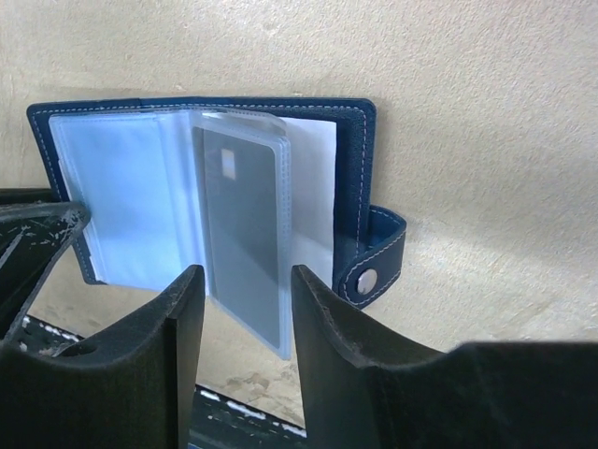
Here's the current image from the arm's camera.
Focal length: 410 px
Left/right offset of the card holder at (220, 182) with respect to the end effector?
Left: 0.011 m
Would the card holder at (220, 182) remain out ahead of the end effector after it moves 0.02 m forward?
Yep
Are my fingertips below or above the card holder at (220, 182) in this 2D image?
Below
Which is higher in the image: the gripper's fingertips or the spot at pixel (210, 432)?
The gripper's fingertips
